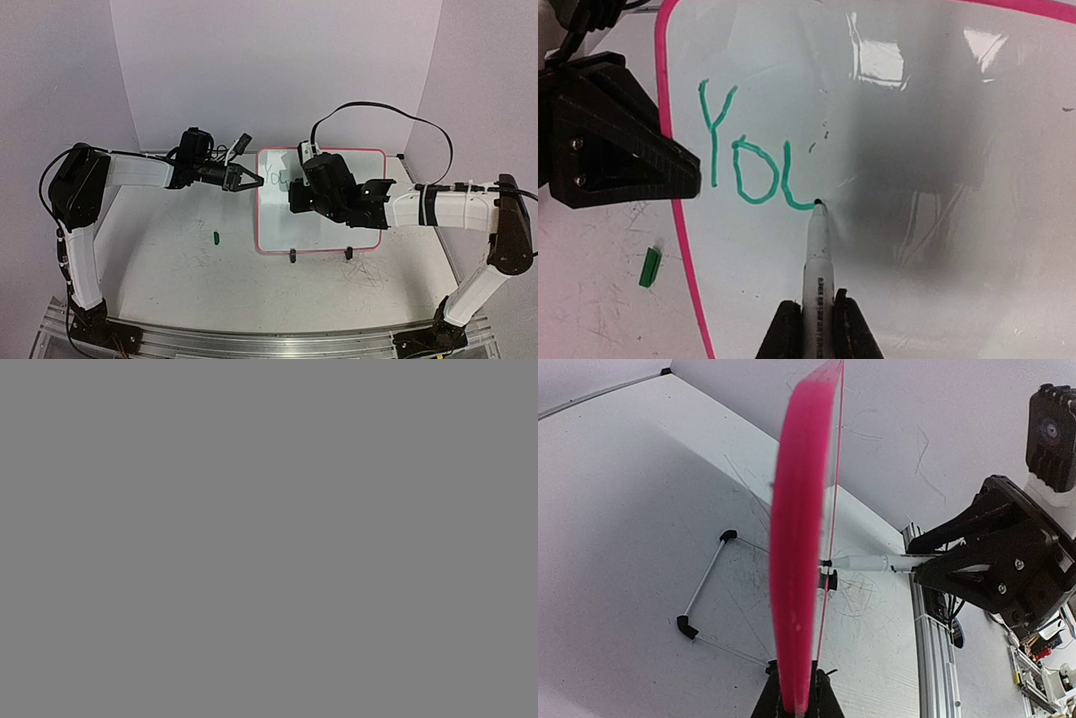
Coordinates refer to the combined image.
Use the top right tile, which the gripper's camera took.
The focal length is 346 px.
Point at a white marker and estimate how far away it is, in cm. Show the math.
Pixel: (817, 264)
Opposite edges: (802, 290), (836, 290)
Size in pixels = 836 - 802 = 34 px
Real size ≈ 1.0 cm
Depth = focal length * real size / size in pixels = 346 * 1.0 / 34 = 10.2 cm
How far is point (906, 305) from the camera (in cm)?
14.5
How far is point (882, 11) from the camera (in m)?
0.103
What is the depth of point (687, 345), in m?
0.269
